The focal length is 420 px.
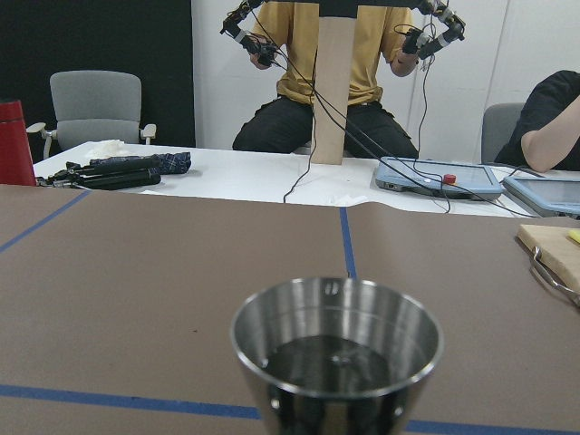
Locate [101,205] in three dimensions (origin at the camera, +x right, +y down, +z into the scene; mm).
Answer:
(-279, -22, 620)

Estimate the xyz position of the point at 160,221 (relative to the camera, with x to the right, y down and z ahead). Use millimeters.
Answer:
(-177, 2, 577)

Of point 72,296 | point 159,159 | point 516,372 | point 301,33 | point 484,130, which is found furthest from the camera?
point 484,130

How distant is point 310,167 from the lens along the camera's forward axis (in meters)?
1.202

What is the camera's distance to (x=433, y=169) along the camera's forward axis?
3.690 ft

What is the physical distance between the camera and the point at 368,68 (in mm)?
1573

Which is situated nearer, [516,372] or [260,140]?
[516,372]

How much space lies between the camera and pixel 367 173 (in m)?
1.169

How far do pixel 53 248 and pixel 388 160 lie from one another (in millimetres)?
903

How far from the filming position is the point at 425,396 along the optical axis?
1.027ft

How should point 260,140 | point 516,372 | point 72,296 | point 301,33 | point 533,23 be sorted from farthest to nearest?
point 533,23, point 301,33, point 260,140, point 72,296, point 516,372

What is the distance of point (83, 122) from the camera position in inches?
85.39

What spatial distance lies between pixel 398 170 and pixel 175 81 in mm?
1576

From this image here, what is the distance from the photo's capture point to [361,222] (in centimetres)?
60.3

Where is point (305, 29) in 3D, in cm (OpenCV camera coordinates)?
(5.6, -69.9, 154.6)

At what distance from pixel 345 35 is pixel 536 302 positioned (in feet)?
2.909

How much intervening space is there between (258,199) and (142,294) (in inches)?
21.81

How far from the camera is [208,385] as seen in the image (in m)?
0.314

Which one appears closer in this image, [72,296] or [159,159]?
[72,296]

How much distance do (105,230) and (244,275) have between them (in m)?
0.211

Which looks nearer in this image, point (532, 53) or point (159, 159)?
point (159, 159)

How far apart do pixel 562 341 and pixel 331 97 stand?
3.017 feet

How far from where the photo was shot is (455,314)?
1.347 feet
